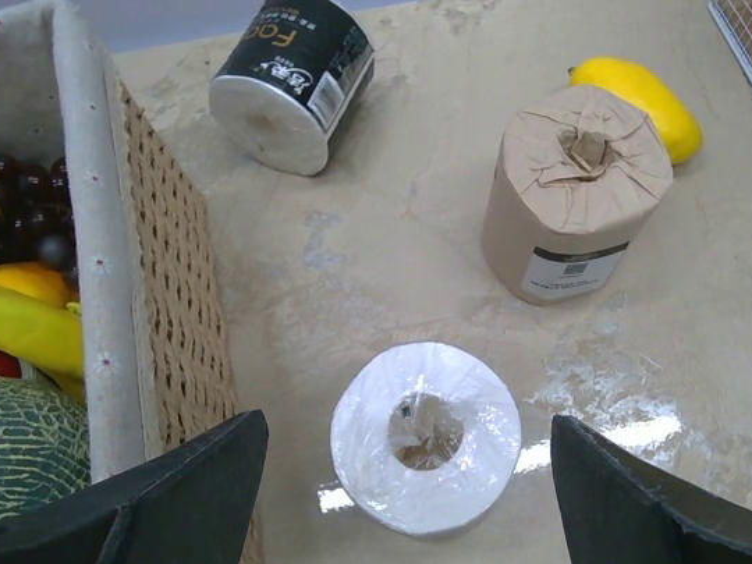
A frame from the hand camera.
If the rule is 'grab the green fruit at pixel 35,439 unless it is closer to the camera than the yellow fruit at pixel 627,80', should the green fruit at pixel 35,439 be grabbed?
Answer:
no
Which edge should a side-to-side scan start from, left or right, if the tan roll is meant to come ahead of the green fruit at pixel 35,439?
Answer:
right
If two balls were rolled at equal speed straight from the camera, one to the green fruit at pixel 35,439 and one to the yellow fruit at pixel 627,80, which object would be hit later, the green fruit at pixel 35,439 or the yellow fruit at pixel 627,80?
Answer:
the yellow fruit
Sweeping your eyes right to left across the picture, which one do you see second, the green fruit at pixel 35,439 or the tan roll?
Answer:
the green fruit
